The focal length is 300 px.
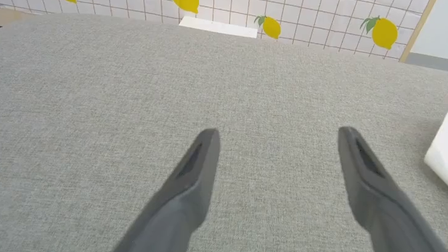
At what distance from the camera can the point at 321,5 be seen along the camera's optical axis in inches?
31.29

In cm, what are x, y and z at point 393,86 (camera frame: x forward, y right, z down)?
(31.6, 19.3, -4.5)

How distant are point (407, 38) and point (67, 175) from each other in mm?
934

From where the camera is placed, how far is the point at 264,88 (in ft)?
0.946

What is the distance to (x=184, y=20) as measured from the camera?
0.873 metres

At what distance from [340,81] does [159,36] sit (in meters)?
0.215

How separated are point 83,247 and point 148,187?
0.047 metres

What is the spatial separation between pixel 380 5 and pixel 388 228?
0.883 meters

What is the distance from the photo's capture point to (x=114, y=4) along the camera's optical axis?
89.6 cm

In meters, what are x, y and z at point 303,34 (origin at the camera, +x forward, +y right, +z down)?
(0.859, 0.236, -0.276)

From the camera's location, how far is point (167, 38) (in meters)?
0.359

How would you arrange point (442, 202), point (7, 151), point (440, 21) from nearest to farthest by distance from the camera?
point (442, 202), point (7, 151), point (440, 21)

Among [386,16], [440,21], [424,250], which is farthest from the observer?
[440,21]

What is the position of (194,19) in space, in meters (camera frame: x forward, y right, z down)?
(0.876, -0.082, -0.311)

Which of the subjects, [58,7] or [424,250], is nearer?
[424,250]

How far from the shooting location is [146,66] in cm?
30.5

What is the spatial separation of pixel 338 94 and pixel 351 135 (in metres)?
0.214

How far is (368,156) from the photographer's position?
0.084m

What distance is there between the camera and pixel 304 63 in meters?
0.343

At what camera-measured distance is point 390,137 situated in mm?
249

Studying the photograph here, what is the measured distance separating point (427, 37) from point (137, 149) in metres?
1.140

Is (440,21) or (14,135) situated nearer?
(14,135)

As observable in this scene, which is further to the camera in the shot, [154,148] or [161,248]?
[154,148]
